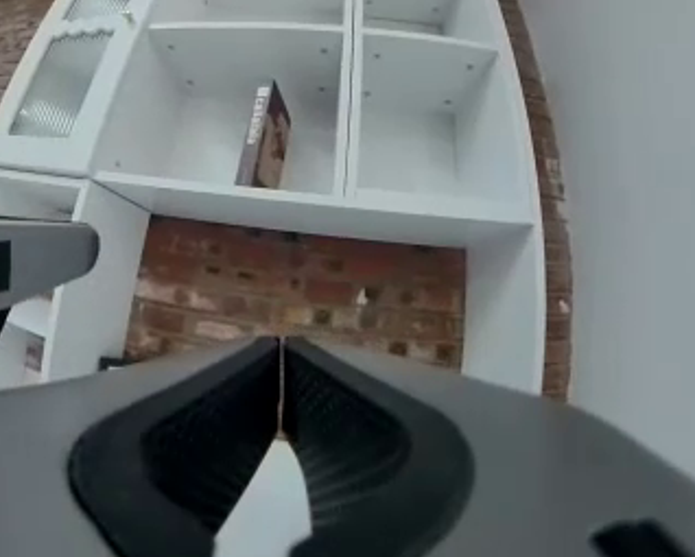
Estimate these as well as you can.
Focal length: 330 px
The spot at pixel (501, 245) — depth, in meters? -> 0.566 meters.
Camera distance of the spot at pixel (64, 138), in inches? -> 14.9 inches.
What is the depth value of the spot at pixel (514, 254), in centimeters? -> 52.7 centimeters.
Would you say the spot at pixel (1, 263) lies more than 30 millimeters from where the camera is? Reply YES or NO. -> YES.
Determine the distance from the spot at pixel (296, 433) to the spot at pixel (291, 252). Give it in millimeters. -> 634 millimeters.
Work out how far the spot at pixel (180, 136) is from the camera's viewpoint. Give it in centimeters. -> 65.6 centimeters.
